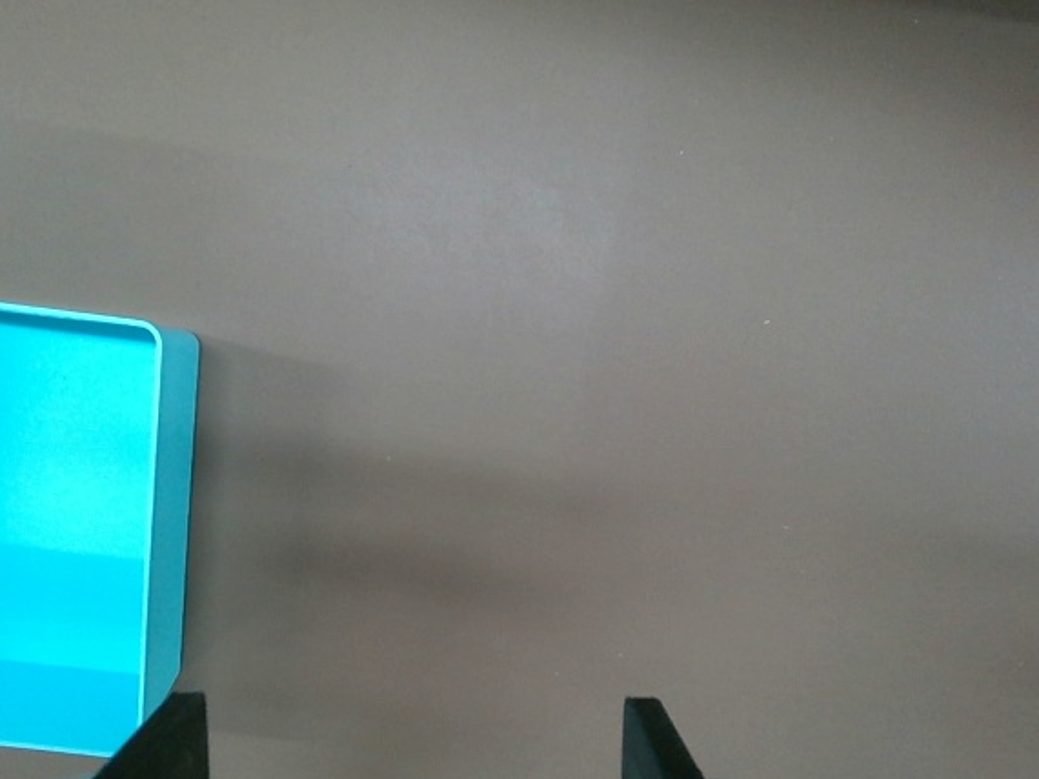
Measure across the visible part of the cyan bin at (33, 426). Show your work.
Real span ≈ 33.7 cm
Edges: (11, 745), (37, 308)
Span in the image = √((37 - 11)² + (745 - 308)²) = 438 px
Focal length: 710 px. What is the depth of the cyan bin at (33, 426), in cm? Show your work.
Distance = focal length × real span / span in the image = 710 × 33.7 / 438 = 54.6 cm
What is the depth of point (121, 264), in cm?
56.0
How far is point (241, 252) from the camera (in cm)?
56.1
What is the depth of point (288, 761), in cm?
63.3
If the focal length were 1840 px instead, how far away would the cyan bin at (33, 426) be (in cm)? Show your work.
Distance = focal length × real span / span in the image = 1840 × 33.7 / 438 = 141.6 cm
